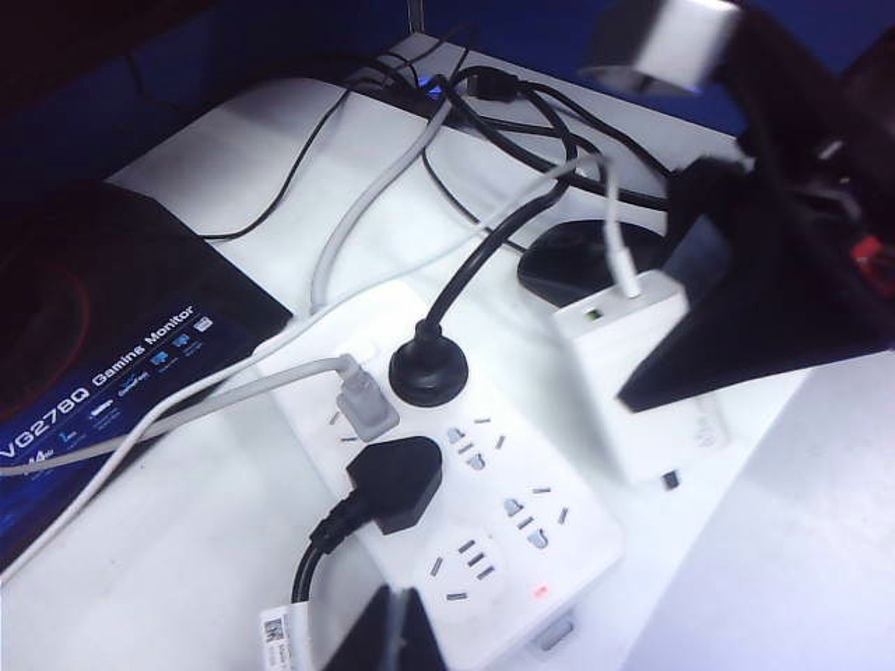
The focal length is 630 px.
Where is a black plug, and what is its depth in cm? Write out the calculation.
Position in the image: (396, 474)
Edges: (353, 483), (418, 518)
Apparent span = √((418 - 353)² + (518 - 483)²) = 74 px
True span ≈ 3.0 cm
Depth = focal length × true span / apparent span = 630 × 3.0 / 74 = 25.5 cm
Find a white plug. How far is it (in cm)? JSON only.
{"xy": [610, 332], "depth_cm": 22.4}
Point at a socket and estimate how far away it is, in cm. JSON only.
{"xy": [490, 601], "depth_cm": 24.3}
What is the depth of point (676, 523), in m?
0.29
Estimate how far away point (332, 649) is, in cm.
26.5
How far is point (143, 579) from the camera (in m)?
0.29
